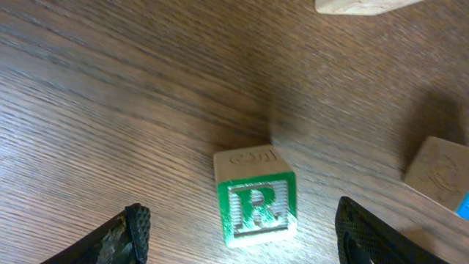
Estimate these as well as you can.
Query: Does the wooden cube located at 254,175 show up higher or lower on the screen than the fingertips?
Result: Higher.
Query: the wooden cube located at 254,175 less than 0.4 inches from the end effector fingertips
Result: No.
